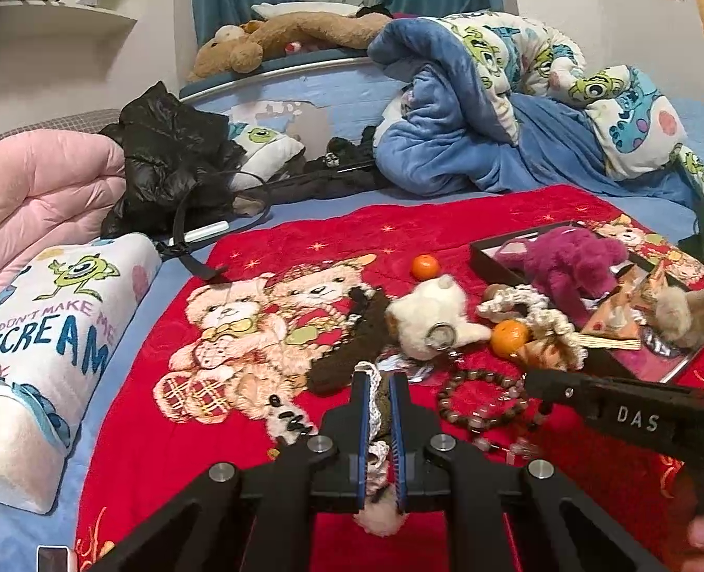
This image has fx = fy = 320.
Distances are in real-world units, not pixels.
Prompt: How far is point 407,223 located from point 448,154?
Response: 303mm

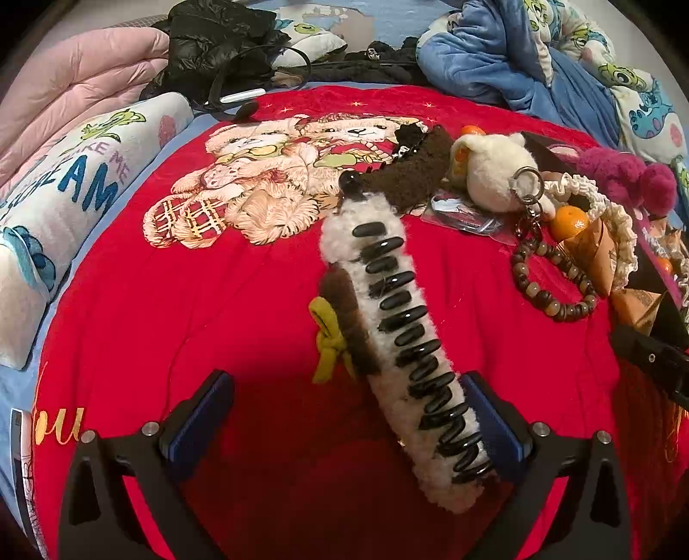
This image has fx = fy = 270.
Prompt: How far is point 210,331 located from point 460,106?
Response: 549mm

